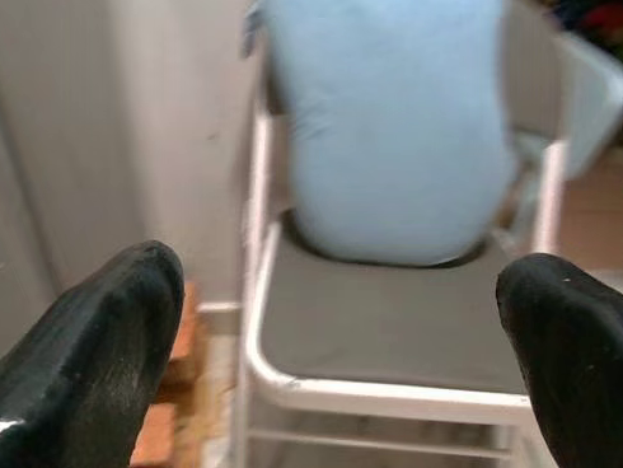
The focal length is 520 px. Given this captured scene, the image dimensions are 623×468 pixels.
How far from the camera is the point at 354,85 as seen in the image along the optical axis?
63.2 centimetres

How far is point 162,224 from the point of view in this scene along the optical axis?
955 millimetres

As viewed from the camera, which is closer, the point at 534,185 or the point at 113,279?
the point at 113,279

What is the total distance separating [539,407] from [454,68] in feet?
1.945

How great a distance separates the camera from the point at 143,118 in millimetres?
848

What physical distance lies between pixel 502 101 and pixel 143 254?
635mm

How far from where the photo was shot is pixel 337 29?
24.38 inches

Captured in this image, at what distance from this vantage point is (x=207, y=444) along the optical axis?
0.907 m

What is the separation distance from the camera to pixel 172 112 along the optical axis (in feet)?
2.777

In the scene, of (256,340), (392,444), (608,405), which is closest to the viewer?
(608,405)

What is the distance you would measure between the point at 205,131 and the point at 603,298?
841mm

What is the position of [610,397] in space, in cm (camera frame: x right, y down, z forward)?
(4.1, 2.2, 7.0)

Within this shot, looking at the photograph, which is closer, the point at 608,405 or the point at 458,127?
the point at 608,405

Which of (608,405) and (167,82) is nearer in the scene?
(608,405)

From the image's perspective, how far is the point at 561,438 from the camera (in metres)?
0.083

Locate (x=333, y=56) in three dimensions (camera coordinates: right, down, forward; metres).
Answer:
(0.027, -0.216, 0.626)

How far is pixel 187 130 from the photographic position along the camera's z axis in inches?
33.99

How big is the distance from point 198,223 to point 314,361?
0.478 m

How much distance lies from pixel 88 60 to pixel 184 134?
0.609ft

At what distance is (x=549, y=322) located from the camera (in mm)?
84

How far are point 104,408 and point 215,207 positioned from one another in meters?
0.895

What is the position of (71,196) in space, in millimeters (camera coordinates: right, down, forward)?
(-385, -60, 806)

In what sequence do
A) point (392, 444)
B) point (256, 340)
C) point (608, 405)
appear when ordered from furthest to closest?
point (392, 444) > point (256, 340) > point (608, 405)
